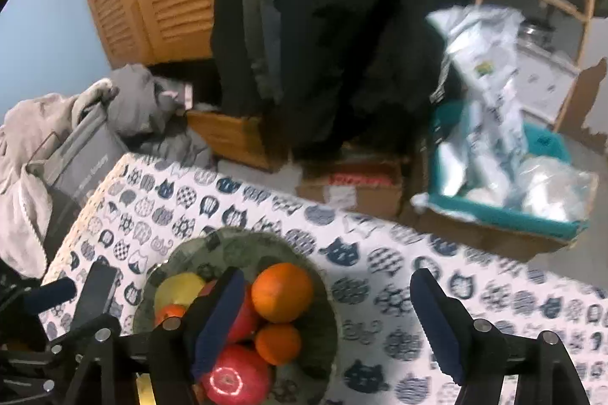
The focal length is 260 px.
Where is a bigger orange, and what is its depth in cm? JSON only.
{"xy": [283, 289], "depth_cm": 22.7}
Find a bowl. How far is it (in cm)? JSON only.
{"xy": [300, 384], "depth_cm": 22.2}
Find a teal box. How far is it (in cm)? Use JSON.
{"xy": [542, 141], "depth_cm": 46.7}
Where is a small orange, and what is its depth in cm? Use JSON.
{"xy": [276, 342], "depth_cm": 21.8}
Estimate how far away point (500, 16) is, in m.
0.280
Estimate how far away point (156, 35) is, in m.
0.533
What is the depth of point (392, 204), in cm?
64.9
